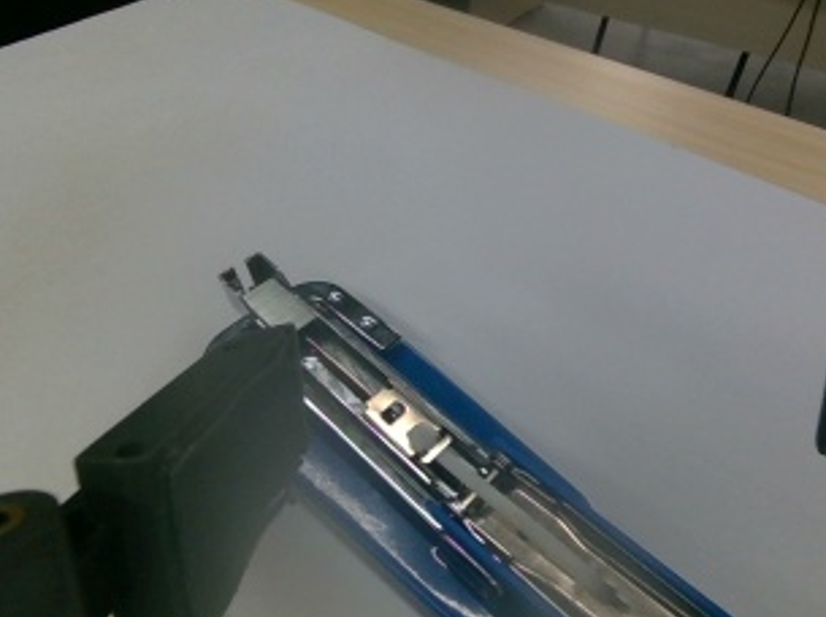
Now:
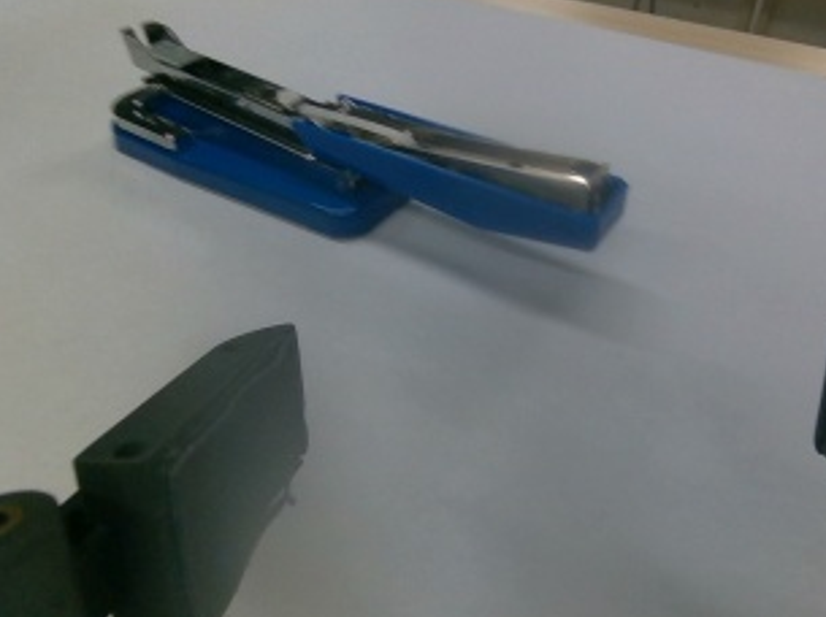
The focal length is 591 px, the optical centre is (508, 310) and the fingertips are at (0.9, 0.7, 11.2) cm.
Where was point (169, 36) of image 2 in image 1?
[276, 274]
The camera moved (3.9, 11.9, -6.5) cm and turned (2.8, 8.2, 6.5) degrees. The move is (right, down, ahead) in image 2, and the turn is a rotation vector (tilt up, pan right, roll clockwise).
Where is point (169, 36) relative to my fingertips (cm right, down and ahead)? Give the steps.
Match in image 1: (276, 274)
Lens distortion: small
Corrected for the turn = (276, 274) rotated by (-2.8, -8.2, -6.5) degrees = (171, 335)
Disparity in y = 335 - 36 = 299 px
Pixels from centre = 335 - 310 = 25 px
Depth = (focal length * move down - pixels from centre * move ahead) / disparity = (591 * 11.9 - 25 * (-6.5)) / 299 = (7032.9 - (-162.5)) / 299 = 7195.4 / 299 = 24.1 cm
Right of the camera ~ -14.0 cm
Down from the camera ~ -11.3 cm
From the fingertips = (right, down, depth) - fingertips = (-14.0, -11.3, 24.1) - (0.9, 0.7, 11.2) = (-14.9, -12.0, 12.9) cm
Between the fingers? no
